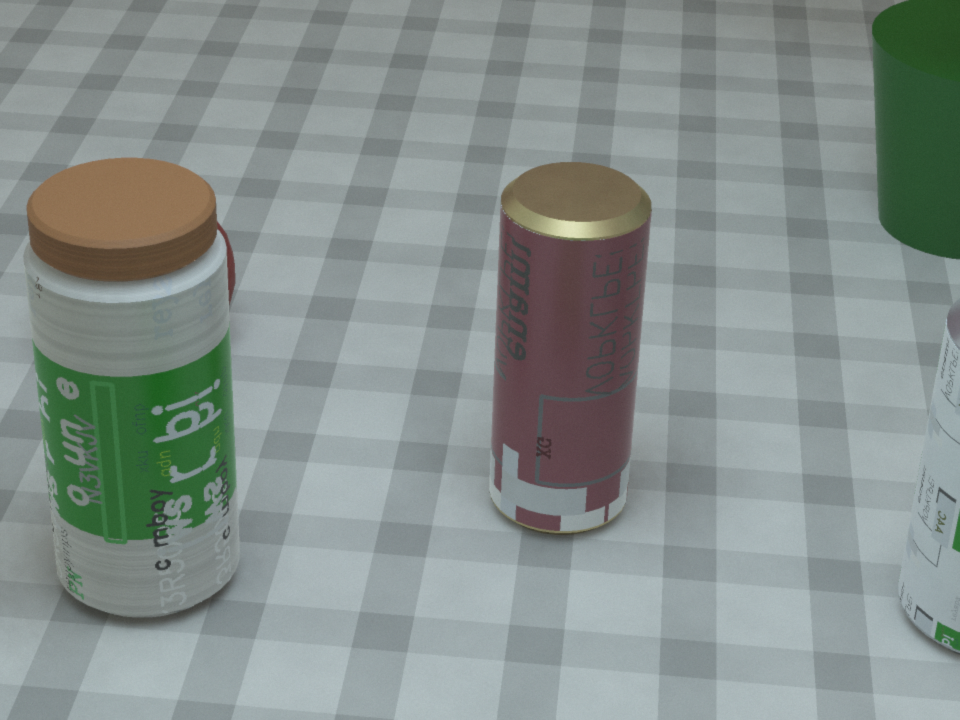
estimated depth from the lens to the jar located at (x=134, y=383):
65 cm
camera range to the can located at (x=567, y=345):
70 cm
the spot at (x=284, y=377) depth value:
84 cm
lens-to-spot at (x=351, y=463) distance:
79 cm
